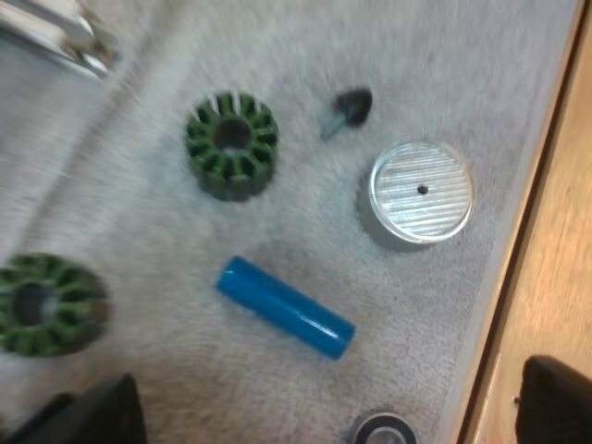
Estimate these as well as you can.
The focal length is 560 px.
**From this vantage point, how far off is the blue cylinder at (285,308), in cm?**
I'd say 23.5 centimetres.

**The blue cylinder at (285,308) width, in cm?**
1.7 centimetres

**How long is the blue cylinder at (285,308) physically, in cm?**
Best guess, 6.1 centimetres.

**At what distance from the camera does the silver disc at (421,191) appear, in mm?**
Depth: 243 millimetres.

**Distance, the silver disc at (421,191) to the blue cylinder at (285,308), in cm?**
Around 7.7 centimetres, point to point.

